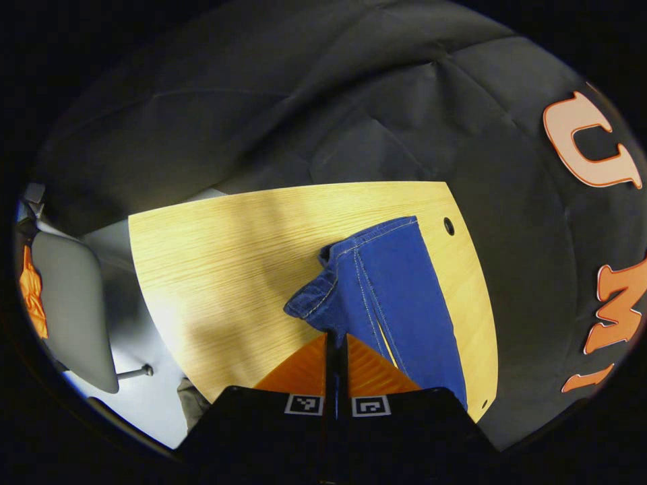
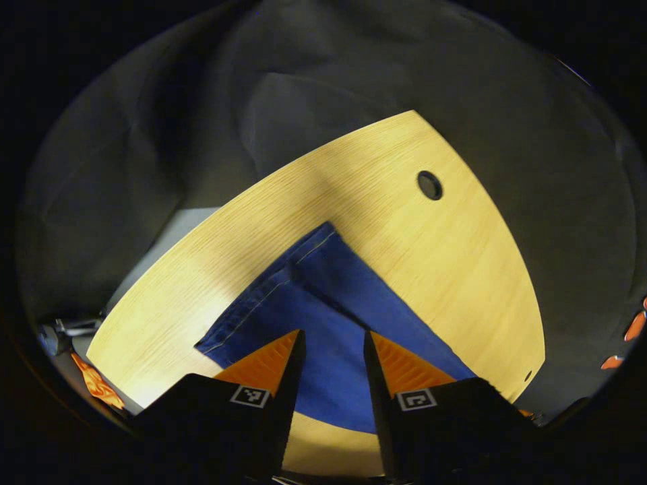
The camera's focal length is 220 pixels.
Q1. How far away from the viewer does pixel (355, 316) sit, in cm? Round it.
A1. 26 centimeters

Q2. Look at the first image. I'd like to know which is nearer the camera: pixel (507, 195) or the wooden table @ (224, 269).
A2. The wooden table @ (224, 269)

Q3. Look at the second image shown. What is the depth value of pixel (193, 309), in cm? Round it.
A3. 22 centimeters

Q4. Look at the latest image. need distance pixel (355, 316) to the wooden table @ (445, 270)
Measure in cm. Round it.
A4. 18 centimeters

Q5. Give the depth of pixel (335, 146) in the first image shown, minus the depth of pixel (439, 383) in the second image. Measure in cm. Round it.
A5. 75 centimeters

